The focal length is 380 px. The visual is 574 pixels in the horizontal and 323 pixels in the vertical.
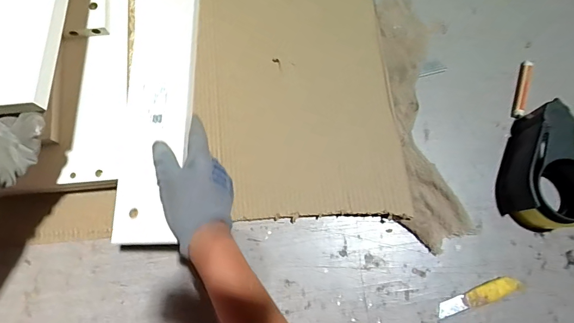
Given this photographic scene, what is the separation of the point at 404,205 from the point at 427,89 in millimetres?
181

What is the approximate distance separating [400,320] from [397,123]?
0.26 metres

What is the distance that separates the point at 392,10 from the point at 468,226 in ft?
1.10

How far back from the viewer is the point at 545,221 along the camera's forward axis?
1.662 feet

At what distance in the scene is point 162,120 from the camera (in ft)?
1.46

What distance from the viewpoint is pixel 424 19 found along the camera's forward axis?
568mm

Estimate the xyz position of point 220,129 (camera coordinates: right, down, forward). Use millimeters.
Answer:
(-94, -45, 534)

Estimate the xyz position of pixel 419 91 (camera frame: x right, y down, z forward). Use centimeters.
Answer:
(19.3, -10.3, 55.0)

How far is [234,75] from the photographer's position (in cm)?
54.8

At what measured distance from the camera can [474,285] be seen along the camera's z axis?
489 millimetres

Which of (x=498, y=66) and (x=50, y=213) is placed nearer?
(x=50, y=213)

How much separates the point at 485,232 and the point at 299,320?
0.27 metres

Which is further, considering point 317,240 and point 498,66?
point 498,66

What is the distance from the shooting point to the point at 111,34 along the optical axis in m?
0.50

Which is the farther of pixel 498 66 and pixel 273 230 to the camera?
pixel 498 66

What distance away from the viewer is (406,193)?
494 millimetres

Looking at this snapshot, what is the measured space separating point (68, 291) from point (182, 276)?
0.477ft

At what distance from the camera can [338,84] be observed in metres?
0.55

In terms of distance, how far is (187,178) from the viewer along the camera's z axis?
39.3 cm

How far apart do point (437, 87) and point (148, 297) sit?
0.49m

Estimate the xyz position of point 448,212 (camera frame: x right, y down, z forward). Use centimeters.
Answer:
(21.7, 6.8, 50.5)
